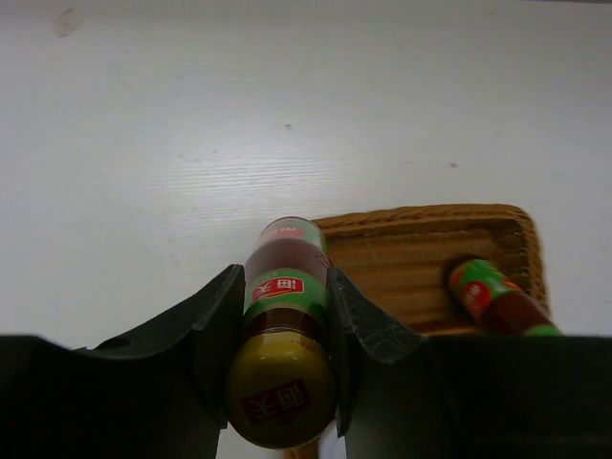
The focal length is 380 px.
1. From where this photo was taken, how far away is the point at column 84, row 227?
Somewhere near 39.6 centimeters.
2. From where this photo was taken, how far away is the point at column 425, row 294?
Somewhere near 43.7 centimeters.
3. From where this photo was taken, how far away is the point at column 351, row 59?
Somewhere near 44.7 centimeters.
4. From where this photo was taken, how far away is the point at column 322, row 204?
Somewhere near 43.3 centimeters.
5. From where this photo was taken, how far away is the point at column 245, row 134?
Somewhere near 42.6 centimeters.
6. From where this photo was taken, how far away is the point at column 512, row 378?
Somewhere near 3.2 centimeters.
